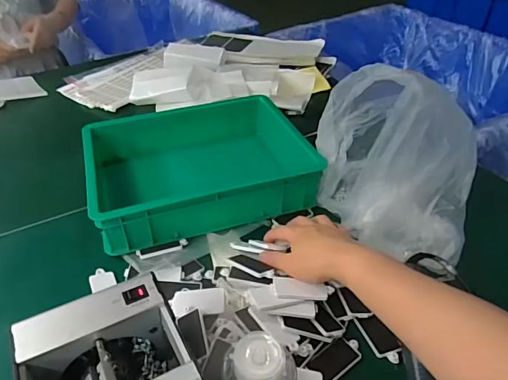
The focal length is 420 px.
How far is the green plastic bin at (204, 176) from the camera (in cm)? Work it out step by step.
Endpoints: (87, 211), (327, 162)
True span: about 40.8 cm
Span in pixels = sqrt((327 - 87)^2 + (211 - 162)^2) = 245 px
Distance from the camera = focal length * true span / span in pixels = 420 * 40.8 / 245 = 69.9 cm
